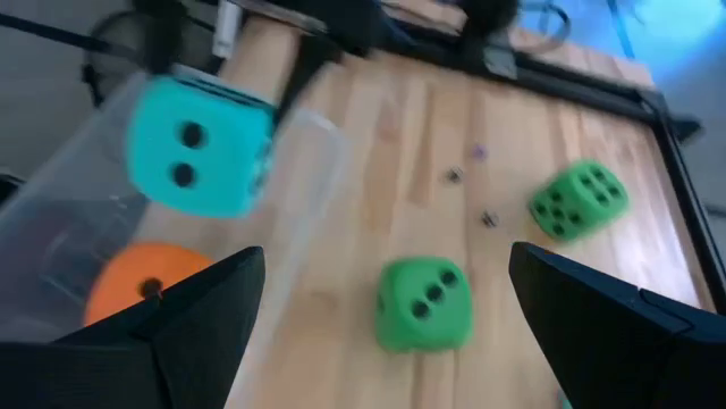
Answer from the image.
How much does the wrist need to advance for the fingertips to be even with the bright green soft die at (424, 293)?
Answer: 19.0 centimetres from the fingertips.
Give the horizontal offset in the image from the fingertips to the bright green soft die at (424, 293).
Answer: It's 4.7 centimetres right.
